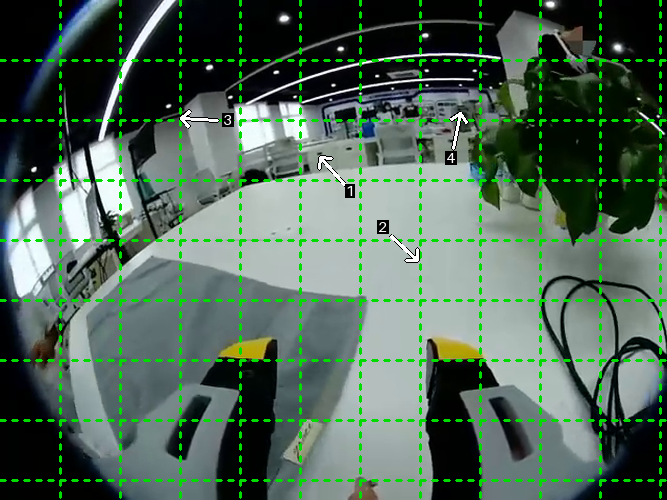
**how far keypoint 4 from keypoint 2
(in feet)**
10.7

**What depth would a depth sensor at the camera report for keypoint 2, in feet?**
0.9

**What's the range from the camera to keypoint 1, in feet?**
8.9

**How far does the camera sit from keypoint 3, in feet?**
11.5

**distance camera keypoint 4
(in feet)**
8.0

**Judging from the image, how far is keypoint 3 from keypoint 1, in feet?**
13.4

